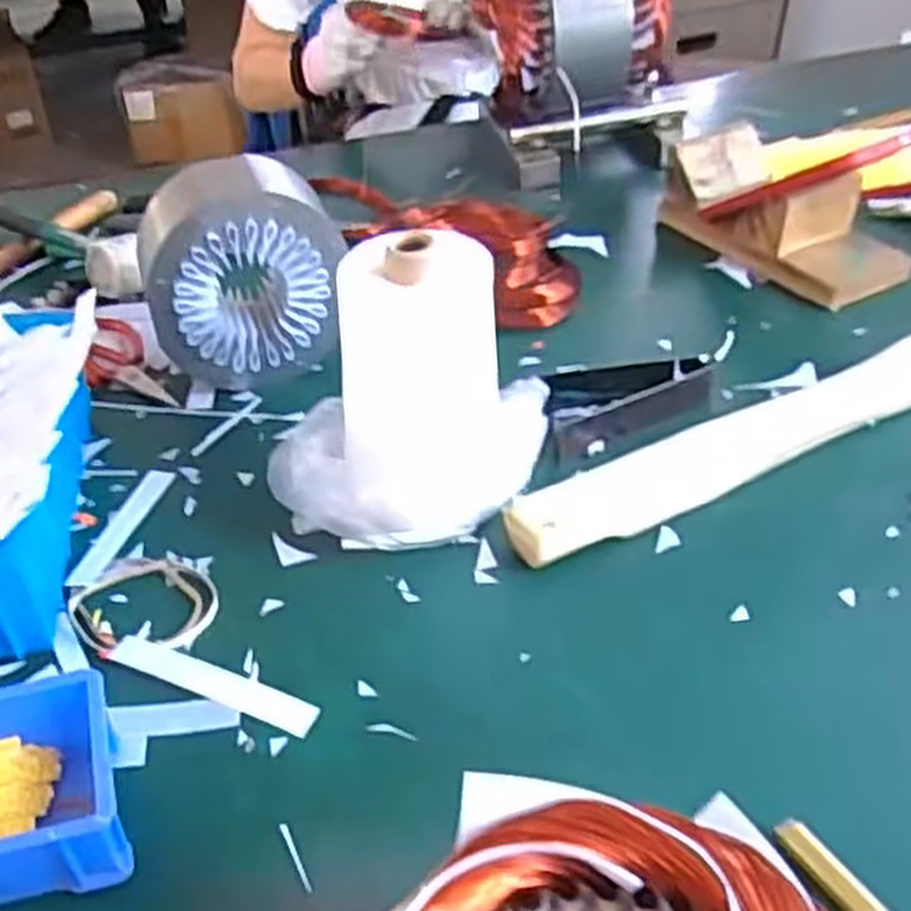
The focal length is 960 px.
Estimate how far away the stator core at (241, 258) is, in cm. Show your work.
Opposite edges: (241, 154), (241, 389)
True size ≈ 17.9 cm
Size in pixels = 389 − 154 = 235 px
Distance from the camera = focal length × true size ÷ size in pixels = 960 × 17.9 ÷ 235 = 73.1 cm
